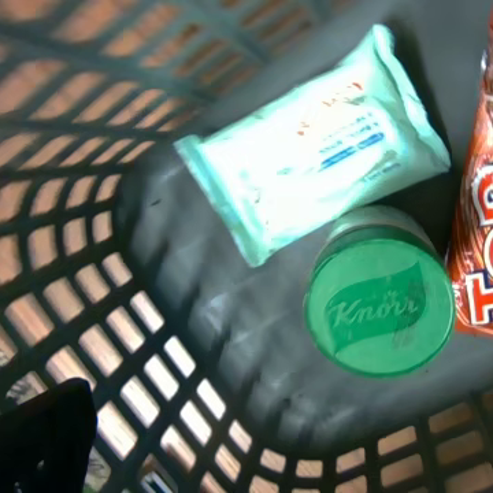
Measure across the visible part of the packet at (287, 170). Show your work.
True size: about 12.7 cm
Edges: (216, 212), (415, 96)
Size in the image = sqrt((415 - 216)^2 + (212 - 96)^2) = 230 px
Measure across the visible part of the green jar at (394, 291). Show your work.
True size: about 6.0 cm
Edges: (308, 291), (452, 291)
Size in the image = 452 - 308 = 144 px
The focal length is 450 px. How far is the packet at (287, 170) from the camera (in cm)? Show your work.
Distance = focal length * true size / size in the image = 450 * 12.7 / 230 = 24.8 cm
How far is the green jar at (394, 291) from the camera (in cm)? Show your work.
Distance = focal length * true size / size in the image = 450 * 6.0 / 144 = 18.8 cm
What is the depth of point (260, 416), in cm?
30.1
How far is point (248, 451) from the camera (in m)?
0.282
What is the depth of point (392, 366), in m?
0.192
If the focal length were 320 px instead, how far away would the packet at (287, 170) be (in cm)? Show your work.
Distance = focal length * true size / size in the image = 320 * 12.7 / 230 = 17.7 cm
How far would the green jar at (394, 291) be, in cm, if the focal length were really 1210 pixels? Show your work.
Distance = focal length * true size / size in the image = 1210 * 6.0 / 144 = 50.4 cm
